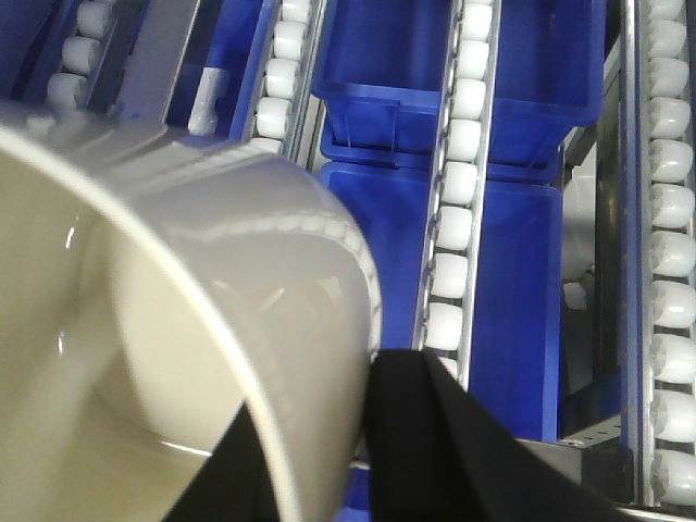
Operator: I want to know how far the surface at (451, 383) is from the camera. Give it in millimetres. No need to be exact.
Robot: 100 millimeters
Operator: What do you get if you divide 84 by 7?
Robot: It comes to 12
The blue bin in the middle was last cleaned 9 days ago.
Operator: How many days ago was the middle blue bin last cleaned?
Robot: The middle blue bin was last cleaned 9 days ago.
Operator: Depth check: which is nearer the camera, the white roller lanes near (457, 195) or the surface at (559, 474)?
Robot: the surface at (559, 474)
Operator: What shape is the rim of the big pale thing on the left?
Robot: Its rim is curved, like part of a circle or oval.
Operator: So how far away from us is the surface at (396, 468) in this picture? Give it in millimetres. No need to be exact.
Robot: 83 millimeters
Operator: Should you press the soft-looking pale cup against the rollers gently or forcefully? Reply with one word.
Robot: Gently
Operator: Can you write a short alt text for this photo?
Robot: A close-up of a pale suction cup above rows of white rollers and blue plastic bins.
